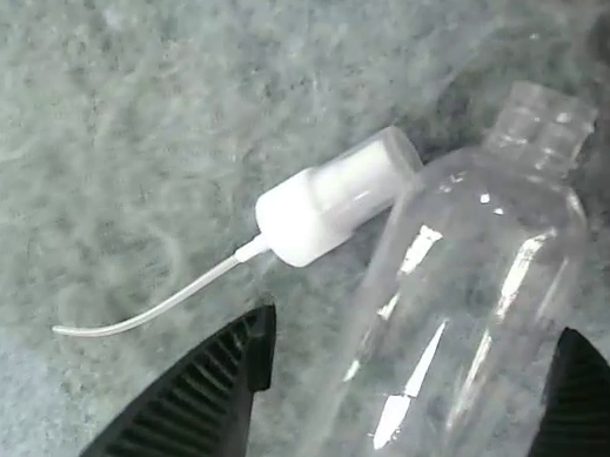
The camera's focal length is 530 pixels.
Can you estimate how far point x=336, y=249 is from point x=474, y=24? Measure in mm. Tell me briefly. Approximately 70 mm.
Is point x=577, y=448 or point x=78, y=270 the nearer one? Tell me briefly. Point x=577, y=448 sits closer.
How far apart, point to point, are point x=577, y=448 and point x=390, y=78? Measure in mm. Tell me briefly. Estimated: 98 mm.
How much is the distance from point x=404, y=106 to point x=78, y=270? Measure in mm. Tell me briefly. Estimated: 148 mm.
